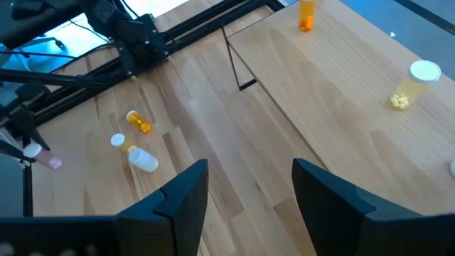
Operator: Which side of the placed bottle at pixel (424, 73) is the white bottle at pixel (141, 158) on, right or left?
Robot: Left
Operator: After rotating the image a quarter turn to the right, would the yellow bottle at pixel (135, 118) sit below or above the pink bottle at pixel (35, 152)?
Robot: Below
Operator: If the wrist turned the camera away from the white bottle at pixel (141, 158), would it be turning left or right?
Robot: Right
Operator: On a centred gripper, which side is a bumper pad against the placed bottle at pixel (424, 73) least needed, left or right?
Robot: Left
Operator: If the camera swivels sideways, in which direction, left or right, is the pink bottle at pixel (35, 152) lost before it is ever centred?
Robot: Right
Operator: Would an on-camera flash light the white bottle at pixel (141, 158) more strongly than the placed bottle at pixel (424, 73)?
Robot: No
